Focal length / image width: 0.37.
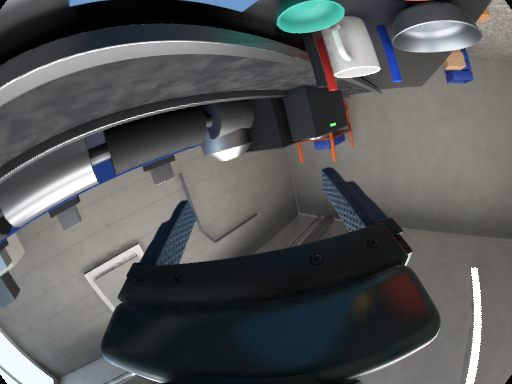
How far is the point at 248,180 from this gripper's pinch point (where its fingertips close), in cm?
434.8

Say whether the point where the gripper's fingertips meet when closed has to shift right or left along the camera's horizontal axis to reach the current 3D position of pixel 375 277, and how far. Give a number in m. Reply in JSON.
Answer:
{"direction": "right", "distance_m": 0.035}

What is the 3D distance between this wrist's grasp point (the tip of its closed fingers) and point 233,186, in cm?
407.4

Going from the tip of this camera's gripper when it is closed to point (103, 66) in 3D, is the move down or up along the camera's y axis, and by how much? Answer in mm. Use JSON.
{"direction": "up", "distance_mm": 150}

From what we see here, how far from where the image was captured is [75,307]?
177.7 centimetres

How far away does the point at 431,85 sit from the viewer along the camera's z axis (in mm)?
2191

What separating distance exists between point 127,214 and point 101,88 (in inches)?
124.33

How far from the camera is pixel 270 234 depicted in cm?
519.9

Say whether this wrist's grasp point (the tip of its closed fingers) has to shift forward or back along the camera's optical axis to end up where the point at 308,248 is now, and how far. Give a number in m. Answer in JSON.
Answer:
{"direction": "back", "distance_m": 0.091}

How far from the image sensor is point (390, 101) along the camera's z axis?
3.021m

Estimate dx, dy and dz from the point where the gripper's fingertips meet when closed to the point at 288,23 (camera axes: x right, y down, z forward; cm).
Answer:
(4.7, -24.2, 3.8)

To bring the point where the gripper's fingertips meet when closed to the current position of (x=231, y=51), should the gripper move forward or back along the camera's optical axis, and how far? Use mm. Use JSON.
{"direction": "forward", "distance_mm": 43}

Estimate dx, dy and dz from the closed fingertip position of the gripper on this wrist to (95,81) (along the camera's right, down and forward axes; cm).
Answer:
(-21.2, -14.9, 0.3)

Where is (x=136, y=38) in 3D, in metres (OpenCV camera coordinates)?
(-0.105, -0.135, 0.104)

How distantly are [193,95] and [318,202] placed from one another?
5.516 meters

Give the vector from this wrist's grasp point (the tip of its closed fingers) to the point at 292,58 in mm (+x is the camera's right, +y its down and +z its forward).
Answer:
(64, -232, 113)

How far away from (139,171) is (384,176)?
202.31 inches

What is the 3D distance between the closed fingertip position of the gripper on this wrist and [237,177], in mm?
4138

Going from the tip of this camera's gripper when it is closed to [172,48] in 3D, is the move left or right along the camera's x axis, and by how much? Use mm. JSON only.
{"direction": "left", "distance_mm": 85}

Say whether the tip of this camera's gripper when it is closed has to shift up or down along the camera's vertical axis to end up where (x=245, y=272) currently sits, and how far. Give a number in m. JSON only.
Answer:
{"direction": "down", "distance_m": 0.024}
